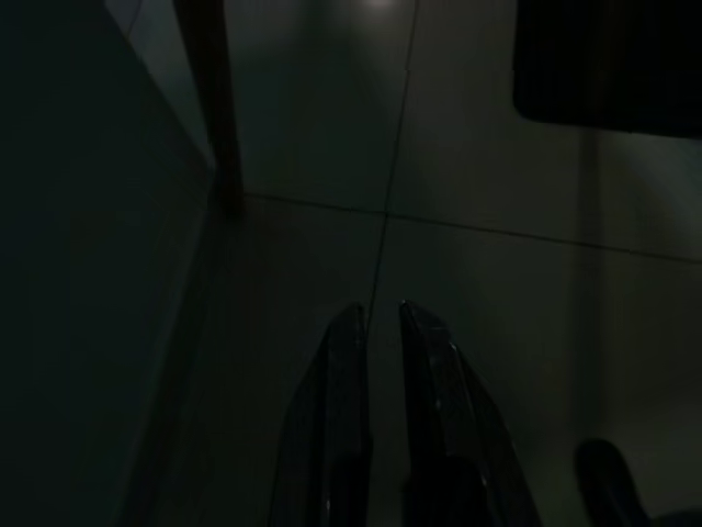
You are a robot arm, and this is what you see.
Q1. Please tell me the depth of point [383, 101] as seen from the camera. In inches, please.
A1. About 32.8 inches from the camera.

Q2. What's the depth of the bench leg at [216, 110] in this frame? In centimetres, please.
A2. About 53.3 centimetres from the camera.

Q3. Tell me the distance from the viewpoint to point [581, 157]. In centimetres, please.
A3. About 80.3 centimetres.

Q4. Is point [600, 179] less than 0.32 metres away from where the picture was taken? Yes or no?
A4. No

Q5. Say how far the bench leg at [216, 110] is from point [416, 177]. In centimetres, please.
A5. About 38.3 centimetres.

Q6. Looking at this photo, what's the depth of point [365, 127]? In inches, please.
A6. It's about 32.3 inches away.

